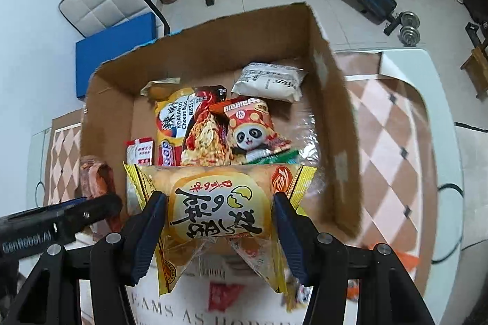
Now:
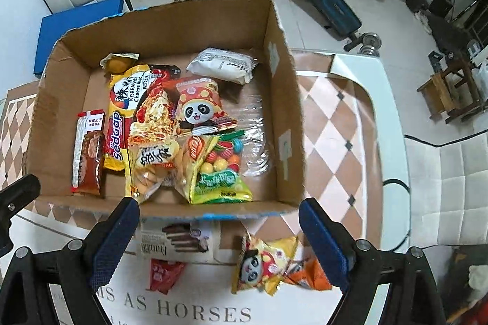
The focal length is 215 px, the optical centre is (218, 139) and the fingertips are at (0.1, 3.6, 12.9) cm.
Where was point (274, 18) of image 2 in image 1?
[316, 26]
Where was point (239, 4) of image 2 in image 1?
[276, 15]
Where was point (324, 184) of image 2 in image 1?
[380, 198]
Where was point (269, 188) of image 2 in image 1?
[326, 209]
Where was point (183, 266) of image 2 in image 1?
[241, 288]
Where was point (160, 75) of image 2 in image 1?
[206, 97]
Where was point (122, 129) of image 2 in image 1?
[173, 158]
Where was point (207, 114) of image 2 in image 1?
[259, 138]
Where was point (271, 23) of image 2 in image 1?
[314, 32]
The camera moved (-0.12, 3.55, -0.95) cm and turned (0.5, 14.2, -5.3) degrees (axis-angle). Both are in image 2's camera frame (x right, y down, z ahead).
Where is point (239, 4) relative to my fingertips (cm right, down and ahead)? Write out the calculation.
Match in image 1: (276, 15)
Lens distortion: too large to triangulate
Depth by eye: about 25.1 cm
Right of the camera: about 2.8 cm
Down from the camera: about -18.6 cm
From the fingertips = (right, down, depth) - fingertips = (2.8, -18.6, 25.1) - (0.1, 3.6, 12.9) = (2.7, -22.2, 12.2) cm
Between the fingers? no
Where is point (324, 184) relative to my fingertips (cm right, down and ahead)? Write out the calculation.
Match in image 1: (380, 198)
Lens distortion: too large to triangulate
Depth by eye: about 29.0 cm
Right of the camera: about 15.8 cm
Down from the camera: about 6.7 cm
From the fingertips = (right, down, depth) - fingertips = (15.8, 6.7, 29.0) - (0.1, 3.6, 12.9) = (15.7, 3.1, 16.1) cm
Between the fingers? no
